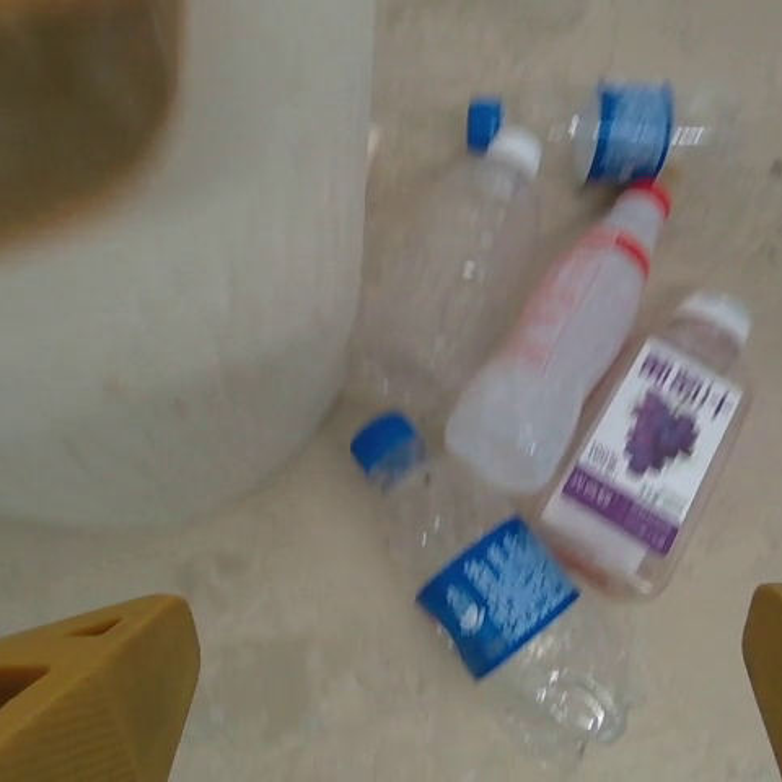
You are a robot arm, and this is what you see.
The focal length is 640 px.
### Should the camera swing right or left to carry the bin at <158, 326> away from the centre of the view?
Right.

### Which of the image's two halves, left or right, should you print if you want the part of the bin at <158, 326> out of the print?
Right.

